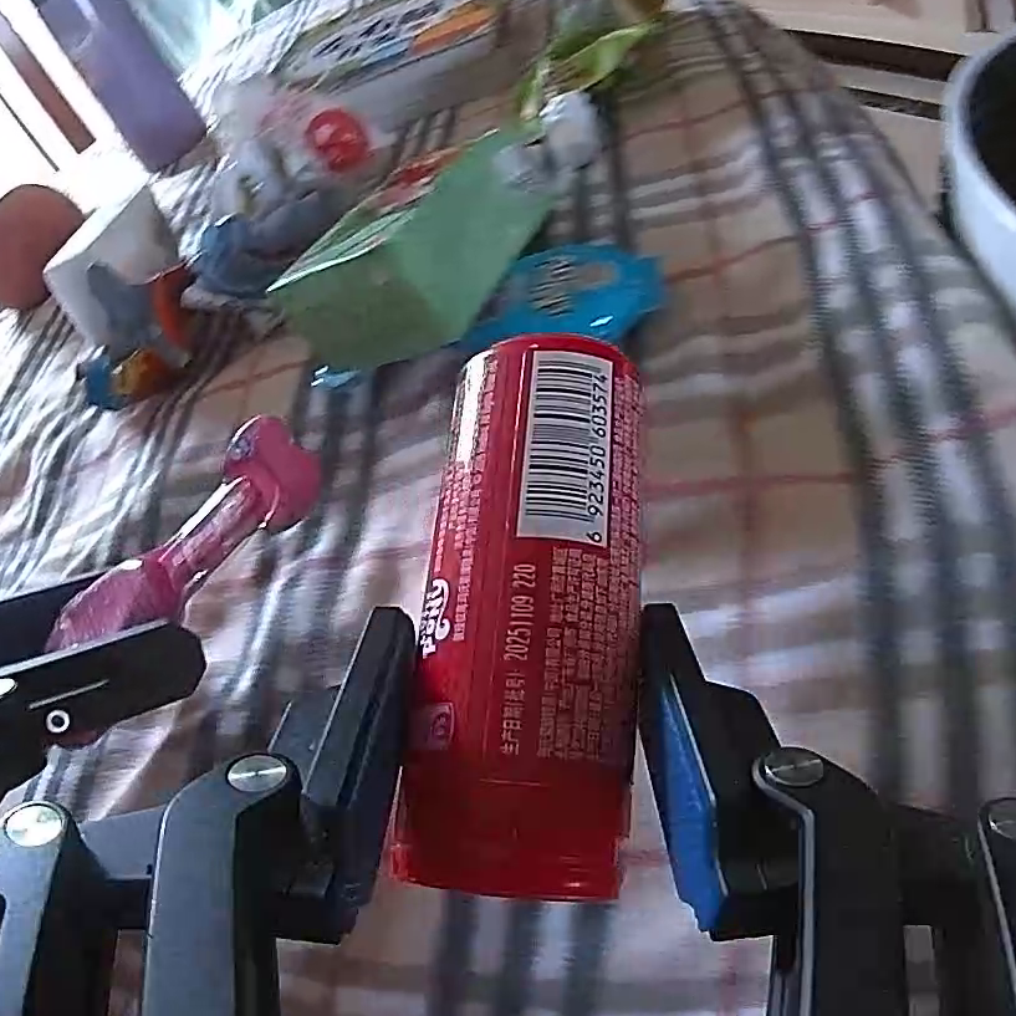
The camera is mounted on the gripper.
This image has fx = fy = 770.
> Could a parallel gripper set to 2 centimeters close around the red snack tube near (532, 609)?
nope
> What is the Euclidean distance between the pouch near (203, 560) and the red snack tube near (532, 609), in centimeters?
9.1 centimeters
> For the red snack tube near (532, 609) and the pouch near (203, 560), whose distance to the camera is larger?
the pouch
